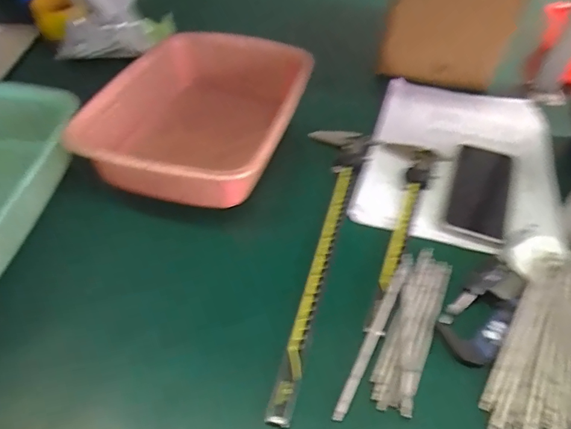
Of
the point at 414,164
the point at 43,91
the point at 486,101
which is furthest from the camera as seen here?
the point at 486,101

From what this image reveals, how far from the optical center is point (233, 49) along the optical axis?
56.4 cm

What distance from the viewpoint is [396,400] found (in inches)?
13.81

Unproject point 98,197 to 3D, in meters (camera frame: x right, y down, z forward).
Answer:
(-0.196, -0.017, 0.458)

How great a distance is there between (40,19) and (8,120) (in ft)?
0.791

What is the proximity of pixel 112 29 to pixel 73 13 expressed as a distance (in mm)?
56

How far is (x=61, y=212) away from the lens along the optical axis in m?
0.439

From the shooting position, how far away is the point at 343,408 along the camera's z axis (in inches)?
13.65

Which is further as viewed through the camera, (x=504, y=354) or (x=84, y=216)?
(x=84, y=216)

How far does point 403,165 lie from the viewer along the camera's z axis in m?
0.540

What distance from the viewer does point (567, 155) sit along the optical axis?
1.992ft

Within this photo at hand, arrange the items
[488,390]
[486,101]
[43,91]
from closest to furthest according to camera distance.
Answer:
[488,390] → [43,91] → [486,101]

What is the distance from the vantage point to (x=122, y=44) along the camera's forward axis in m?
0.624

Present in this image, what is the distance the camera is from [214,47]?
0.563 meters

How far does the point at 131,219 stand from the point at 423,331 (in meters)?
0.315

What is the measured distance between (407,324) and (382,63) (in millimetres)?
498

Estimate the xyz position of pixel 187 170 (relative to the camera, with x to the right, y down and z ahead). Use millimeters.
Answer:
(-92, -41, 408)

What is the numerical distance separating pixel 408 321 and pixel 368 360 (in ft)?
0.181

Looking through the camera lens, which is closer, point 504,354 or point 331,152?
point 504,354

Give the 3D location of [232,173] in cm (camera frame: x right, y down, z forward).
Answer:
(-5.0, -3.9, 41.4)

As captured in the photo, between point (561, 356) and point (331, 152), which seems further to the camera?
point (331, 152)

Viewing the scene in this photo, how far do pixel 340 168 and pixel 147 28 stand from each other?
14.68 inches

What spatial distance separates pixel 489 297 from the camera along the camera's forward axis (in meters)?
0.412
